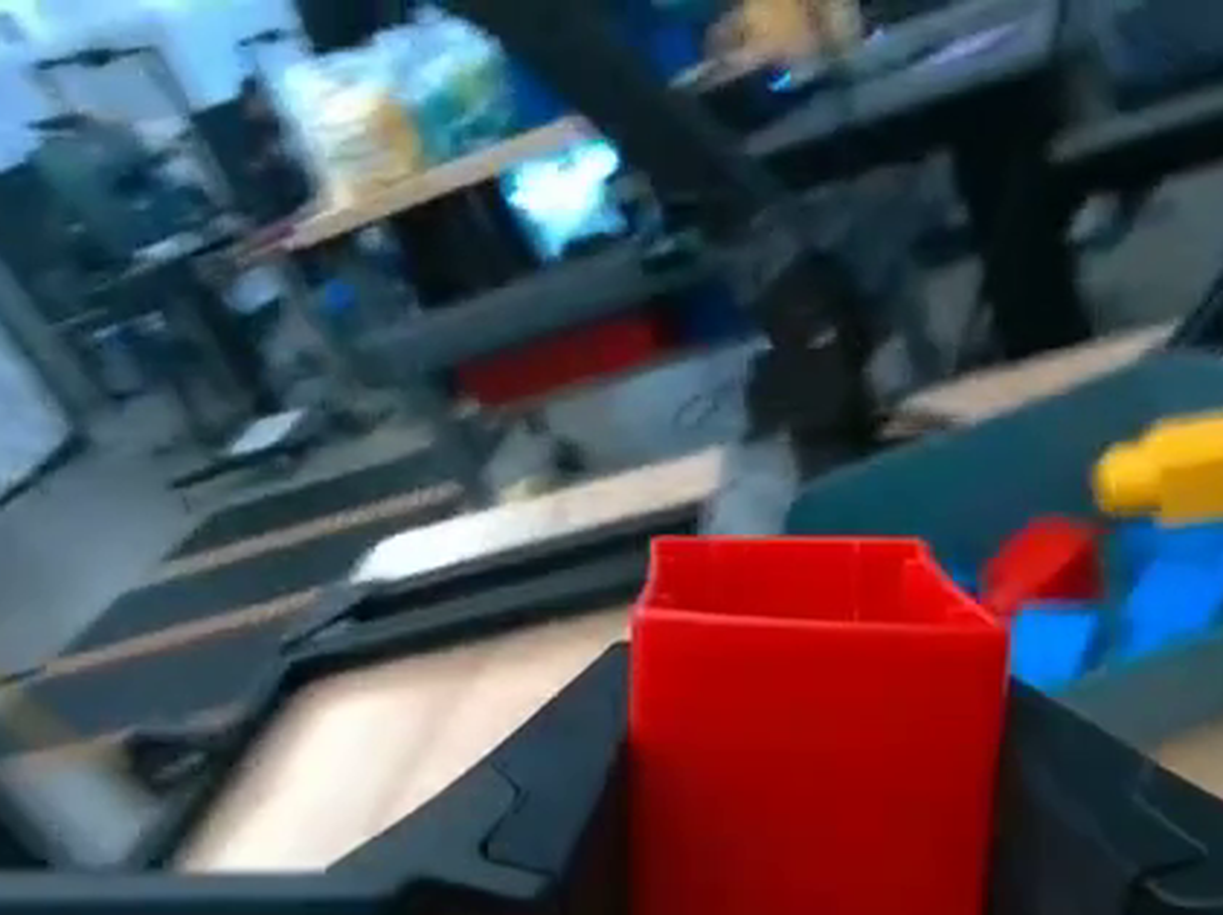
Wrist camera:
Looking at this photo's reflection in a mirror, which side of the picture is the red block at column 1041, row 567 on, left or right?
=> left
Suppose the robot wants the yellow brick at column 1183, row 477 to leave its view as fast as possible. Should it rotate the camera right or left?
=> left
